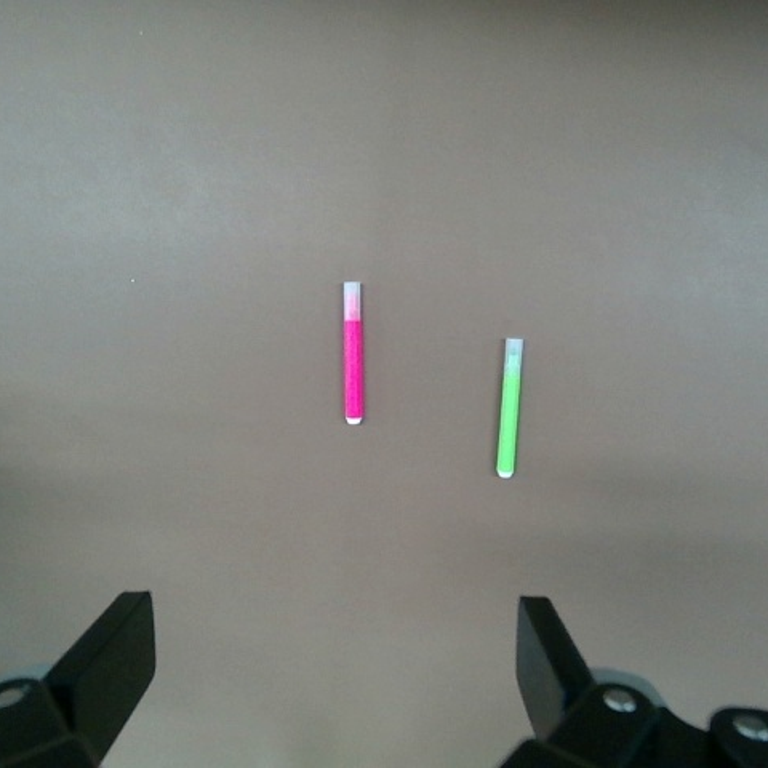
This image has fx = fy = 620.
[request] Looking at the photo, should the gripper move up or down to decrease its distance from the pink pen at (352, 288)?
[reply] Up.
[request] If you use the pink pen at (352, 288) as a reference, is the green pen at (512, 351) on the left or the right in the photo?
[reply] Right.
